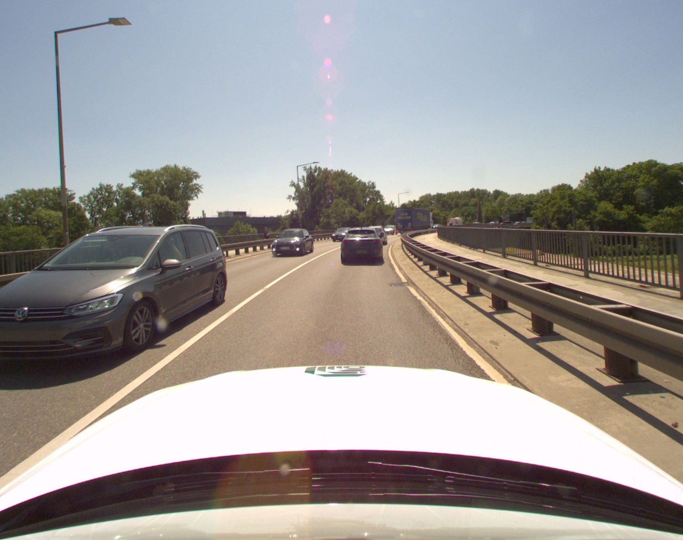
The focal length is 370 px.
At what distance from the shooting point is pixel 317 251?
2258cm

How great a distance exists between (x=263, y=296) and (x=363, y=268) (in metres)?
5.39

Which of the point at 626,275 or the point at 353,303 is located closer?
the point at 353,303

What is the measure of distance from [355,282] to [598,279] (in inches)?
211

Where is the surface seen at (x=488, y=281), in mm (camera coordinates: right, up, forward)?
(2229, -148, 5792)

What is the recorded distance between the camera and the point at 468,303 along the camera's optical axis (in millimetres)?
6601

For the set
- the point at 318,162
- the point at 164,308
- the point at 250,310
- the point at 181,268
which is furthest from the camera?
the point at 318,162

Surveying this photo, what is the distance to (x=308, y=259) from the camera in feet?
55.5

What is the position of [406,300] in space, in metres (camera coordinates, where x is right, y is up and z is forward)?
(1.28, -0.57, 7.58)

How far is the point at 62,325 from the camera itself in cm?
447

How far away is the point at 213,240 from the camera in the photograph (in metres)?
7.60

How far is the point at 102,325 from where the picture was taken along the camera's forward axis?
15.3 ft

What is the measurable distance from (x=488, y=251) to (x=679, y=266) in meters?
9.38

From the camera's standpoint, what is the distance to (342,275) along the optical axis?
11364mm

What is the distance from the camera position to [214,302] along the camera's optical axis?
7822mm

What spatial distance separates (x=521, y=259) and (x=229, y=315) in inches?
369

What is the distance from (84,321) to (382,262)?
38.0 feet

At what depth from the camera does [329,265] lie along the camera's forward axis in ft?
47.9

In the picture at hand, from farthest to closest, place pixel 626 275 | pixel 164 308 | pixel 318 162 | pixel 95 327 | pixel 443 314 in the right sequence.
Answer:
pixel 318 162 > pixel 626 275 > pixel 443 314 > pixel 164 308 > pixel 95 327

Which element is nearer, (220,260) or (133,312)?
(133,312)

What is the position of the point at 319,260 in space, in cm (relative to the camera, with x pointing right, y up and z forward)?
(-98, 43, 1634)

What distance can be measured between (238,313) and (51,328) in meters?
2.82

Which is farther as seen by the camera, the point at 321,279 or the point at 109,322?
the point at 321,279
